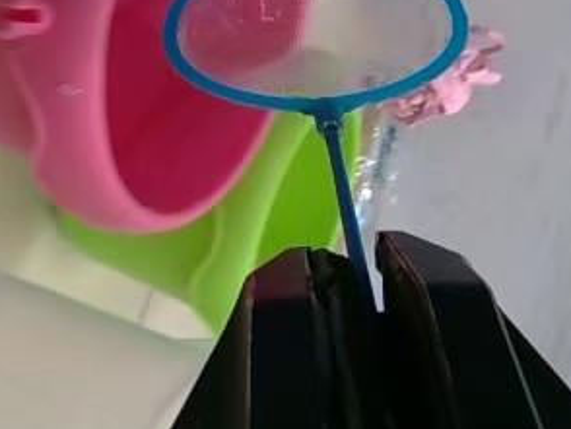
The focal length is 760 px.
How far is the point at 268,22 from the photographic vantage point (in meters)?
0.169

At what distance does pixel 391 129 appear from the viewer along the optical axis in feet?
2.425

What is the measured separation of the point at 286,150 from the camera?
28.3cm

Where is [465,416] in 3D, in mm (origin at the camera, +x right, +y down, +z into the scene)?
(14, 16, 61)

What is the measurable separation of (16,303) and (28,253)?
0.082m

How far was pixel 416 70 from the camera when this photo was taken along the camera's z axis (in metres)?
0.171

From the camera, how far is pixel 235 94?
0.162m

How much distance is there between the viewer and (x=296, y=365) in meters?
0.066

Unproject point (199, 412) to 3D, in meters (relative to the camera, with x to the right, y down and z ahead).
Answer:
(-0.007, 0.017, 0.066)

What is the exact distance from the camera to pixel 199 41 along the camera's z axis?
16.1 centimetres

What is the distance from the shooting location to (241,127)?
236 mm

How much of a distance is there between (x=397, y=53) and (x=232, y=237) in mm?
119

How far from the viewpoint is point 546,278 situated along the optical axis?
735 millimetres

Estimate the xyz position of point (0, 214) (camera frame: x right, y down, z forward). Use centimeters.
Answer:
(-10.8, 0.0, 29.3)

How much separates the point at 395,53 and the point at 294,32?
2.4cm
